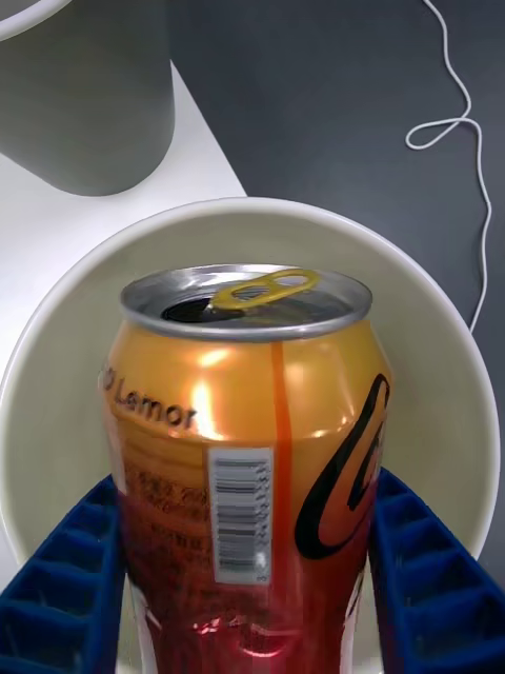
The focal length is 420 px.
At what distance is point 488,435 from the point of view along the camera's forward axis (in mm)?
183

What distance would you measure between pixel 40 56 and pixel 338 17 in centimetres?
37.6

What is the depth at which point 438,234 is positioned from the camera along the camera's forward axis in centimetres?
44.0

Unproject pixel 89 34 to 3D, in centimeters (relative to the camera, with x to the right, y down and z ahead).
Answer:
(-7.9, -15.4, 20.5)

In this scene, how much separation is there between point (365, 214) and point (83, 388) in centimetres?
34.2

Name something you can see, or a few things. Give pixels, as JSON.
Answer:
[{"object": "orange-red drink can", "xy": [247, 442]}]

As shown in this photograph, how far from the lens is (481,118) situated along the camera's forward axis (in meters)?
0.44

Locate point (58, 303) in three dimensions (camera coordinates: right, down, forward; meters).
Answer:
(-0.079, -0.015, 0.171)

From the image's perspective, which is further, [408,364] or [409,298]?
[408,364]

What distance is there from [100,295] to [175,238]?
1.74 inches

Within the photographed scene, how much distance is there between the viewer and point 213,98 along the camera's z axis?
0.42 meters

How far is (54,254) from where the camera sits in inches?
16.18

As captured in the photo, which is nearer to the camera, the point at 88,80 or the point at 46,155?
the point at 88,80

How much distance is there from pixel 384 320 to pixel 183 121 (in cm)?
32.5

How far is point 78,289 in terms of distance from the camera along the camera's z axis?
0.572 feet

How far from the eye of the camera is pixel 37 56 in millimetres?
198

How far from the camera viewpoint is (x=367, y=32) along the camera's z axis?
0.44 meters

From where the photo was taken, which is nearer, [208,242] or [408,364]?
[208,242]
